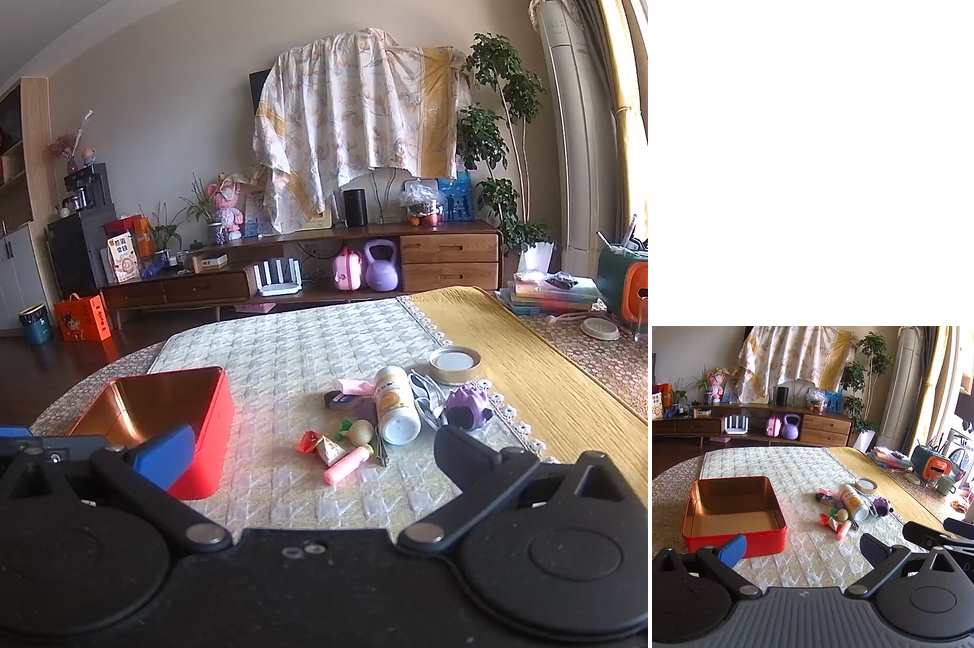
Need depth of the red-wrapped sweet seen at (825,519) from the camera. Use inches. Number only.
16.2
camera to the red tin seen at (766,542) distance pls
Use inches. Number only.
11.8
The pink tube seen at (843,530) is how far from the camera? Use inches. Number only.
15.6
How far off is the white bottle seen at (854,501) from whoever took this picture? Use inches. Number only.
18.0
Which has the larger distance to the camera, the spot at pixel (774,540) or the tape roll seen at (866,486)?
tape roll seen at (866,486)
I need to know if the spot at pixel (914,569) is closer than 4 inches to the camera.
Yes
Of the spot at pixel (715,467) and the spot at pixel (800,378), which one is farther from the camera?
spot at pixel (800,378)
